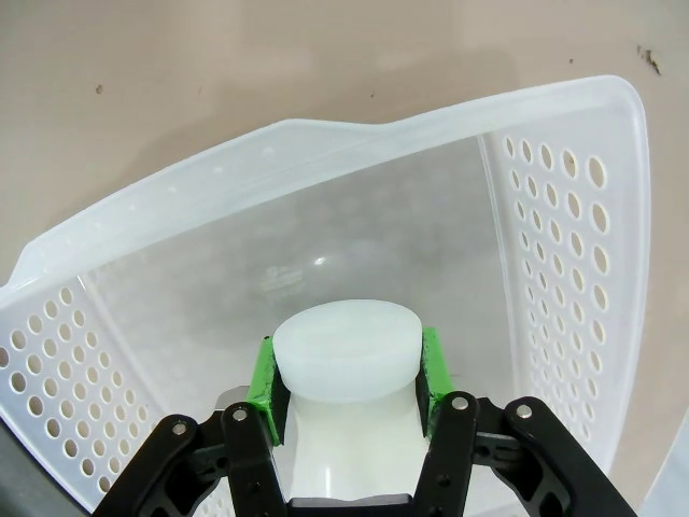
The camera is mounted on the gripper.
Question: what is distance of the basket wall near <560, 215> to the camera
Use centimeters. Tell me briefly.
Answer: 10.7 cm.

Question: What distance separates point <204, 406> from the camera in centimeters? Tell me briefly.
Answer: Depth: 18.8 cm.

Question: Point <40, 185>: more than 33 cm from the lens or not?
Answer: No

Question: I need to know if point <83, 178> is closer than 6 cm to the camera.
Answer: No

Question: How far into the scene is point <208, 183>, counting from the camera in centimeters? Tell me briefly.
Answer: Close to 6.9 cm.

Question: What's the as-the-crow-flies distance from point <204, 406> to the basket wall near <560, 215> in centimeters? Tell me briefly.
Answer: 18.5 cm

